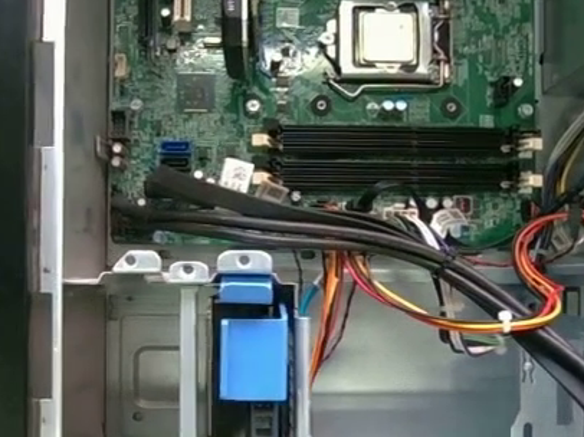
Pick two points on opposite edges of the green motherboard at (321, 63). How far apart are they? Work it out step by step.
Actual span ≈ 24.2 cm
Edges: (114, 63), (534, 63)
Apparent span = 534 - 114 = 420 px
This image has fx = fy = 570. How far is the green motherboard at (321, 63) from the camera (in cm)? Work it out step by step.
Depth = focal length × actual span / apparent span = 570 × 24.2 / 420 = 32.8 cm
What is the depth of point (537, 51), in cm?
33.2
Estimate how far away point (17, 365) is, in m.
0.16
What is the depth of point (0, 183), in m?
0.16
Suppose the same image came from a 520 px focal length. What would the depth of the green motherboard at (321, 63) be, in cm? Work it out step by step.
Depth = focal length × actual span / apparent span = 520 × 24.2 / 420 = 30.0 cm
